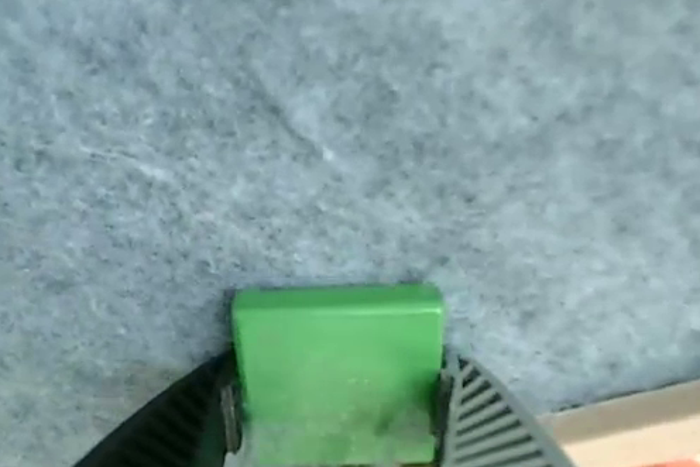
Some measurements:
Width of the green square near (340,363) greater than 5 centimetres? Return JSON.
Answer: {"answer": false}
